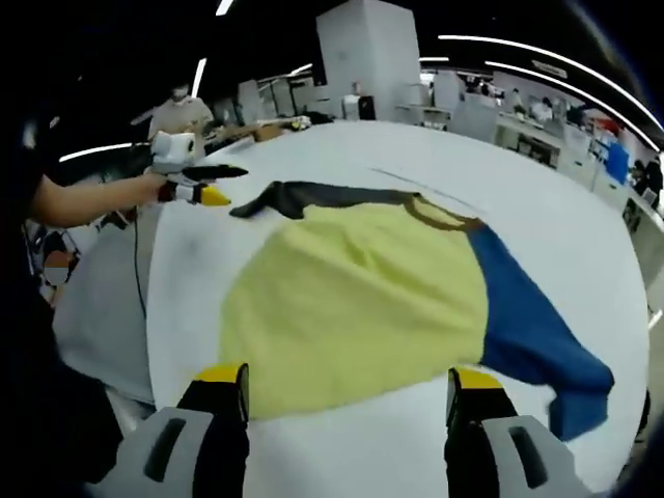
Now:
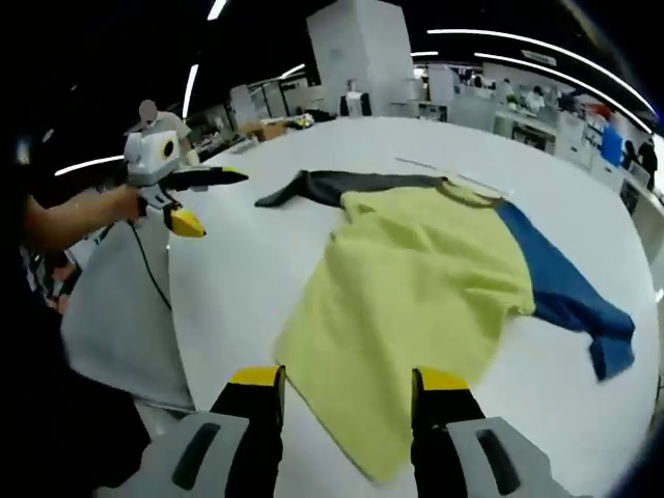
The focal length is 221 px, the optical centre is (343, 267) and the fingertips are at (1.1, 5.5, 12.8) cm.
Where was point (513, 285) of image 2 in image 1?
[464, 325]
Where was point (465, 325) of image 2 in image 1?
[402, 366]
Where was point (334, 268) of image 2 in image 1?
[282, 288]
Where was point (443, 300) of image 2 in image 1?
[386, 335]
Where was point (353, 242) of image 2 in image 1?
[305, 262]
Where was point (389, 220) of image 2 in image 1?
[345, 241]
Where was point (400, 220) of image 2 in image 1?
[356, 241]
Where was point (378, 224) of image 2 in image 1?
[332, 244]
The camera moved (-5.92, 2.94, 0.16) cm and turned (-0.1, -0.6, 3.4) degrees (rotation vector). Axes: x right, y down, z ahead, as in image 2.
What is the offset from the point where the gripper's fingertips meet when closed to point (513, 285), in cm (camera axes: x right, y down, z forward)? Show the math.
Same point in image 1: (464, 325)
Lens distortion: too large to triangulate
Estimated depth ≈ 18.7 cm
Right of the camera ≈ 18.4 cm
Down from the camera ≈ 2.0 cm
Offset = (right, down, depth) − fingertips = (18.4, 2.0, 18.7) − (1.1, 5.5, 12.8) = (17.3, -3.5, 5.9) cm
Is that point where the fingertips would close? no
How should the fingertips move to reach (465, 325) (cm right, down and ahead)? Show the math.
Same point in image 1: (402, 366)
Lens distortion: too large to triangulate
Estimated depth ≈ 17.7 cm
Right of the camera ≈ 11.3 cm
Down from the camera ≈ 5.4 cm
Offset = (right, down, depth) − fingertips = (11.3, 5.4, 17.7) − (1.1, 5.5, 12.8) = (10.2, -0.1, 4.9) cm
Is that point where the fingertips would close? no
